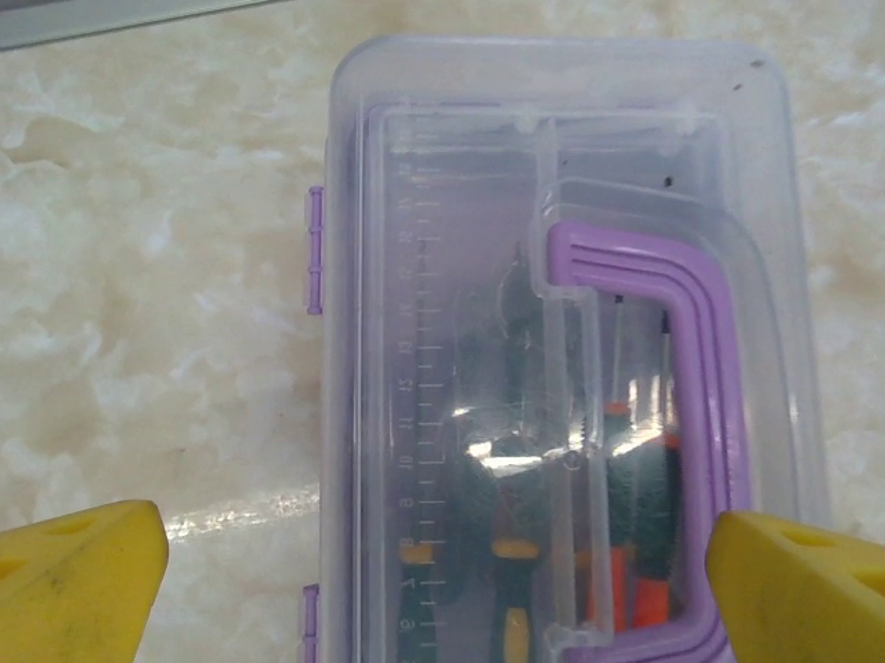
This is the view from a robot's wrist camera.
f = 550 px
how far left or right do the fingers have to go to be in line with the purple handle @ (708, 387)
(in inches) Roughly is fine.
3 inches to the right.
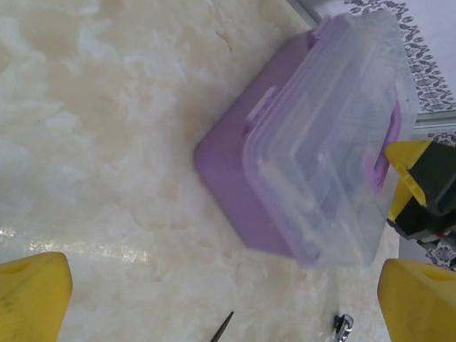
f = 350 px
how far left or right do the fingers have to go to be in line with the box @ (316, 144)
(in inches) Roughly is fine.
3 inches to the right.
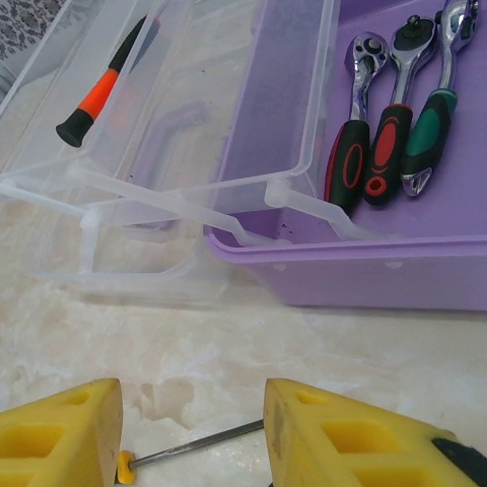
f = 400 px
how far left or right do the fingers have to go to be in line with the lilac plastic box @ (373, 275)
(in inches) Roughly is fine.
3 inches to the right.
